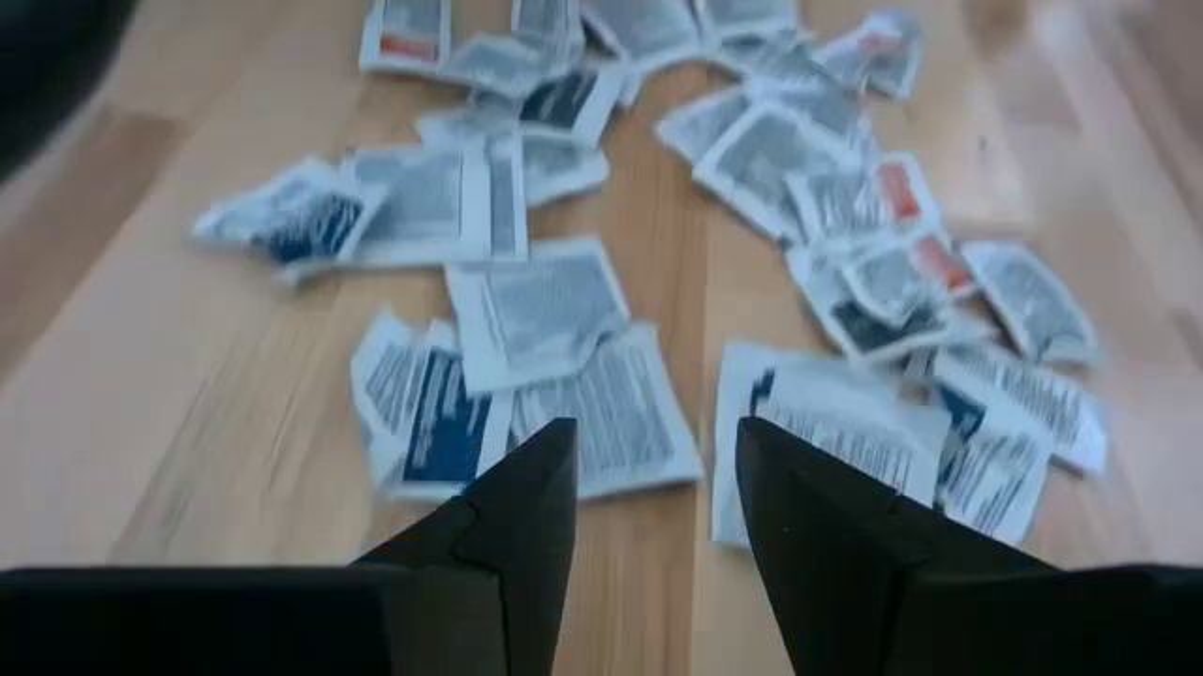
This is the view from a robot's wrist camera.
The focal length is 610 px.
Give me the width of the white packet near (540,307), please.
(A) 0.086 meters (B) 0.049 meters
B
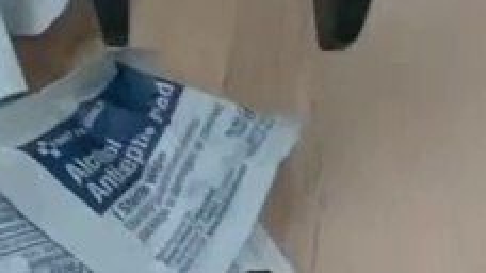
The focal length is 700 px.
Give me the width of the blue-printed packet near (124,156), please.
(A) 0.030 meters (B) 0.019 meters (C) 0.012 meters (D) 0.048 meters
D
